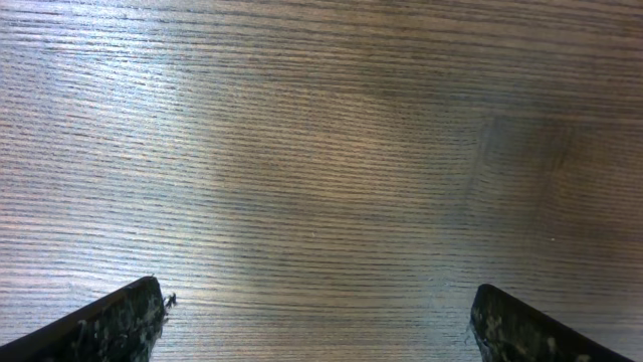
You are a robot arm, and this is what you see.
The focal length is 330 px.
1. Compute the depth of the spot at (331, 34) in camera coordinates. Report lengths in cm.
12cm
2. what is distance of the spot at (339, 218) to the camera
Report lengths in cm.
14cm
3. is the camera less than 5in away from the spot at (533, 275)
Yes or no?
no
